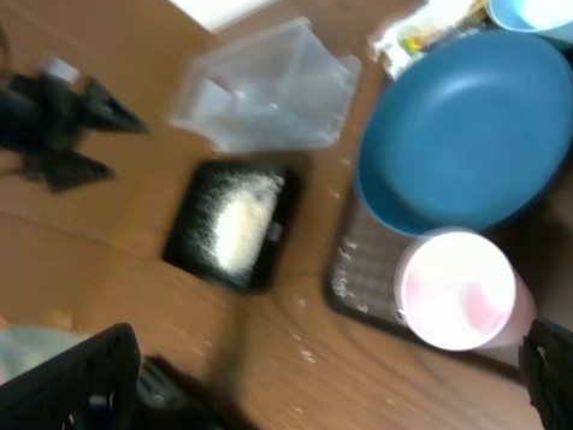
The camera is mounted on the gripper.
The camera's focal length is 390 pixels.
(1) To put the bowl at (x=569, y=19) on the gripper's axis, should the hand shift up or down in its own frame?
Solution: In gripper coordinates, pointing straight at the bowl at (x=569, y=19) requires the gripper to move up.
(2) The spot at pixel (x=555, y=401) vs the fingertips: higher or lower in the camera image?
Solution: In the camera image, the spot at pixel (x=555, y=401) appears lower than the fingertips.
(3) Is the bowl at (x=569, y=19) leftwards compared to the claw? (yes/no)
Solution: no
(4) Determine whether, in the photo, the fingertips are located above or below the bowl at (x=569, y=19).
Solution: In the photo, the fingertips are below the bowl at (x=569, y=19).
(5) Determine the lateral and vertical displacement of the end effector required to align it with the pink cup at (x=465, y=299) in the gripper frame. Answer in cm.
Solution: The sideways and vertical offset from the gripper's axis to the pink cup at (x=465, y=299) is 10.6 centimetres right and 11.3 centimetres down.
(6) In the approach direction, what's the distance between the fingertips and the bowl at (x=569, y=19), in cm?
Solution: The approach-axis offset between the TCP and the bowl at (x=569, y=19) is 27.6 centimetres.
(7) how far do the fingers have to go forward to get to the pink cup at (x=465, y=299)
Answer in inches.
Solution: The forward offset of the pink cup at (x=465, y=299) from the gripper's fingertips along the gripper's axis is 6.7 inches.
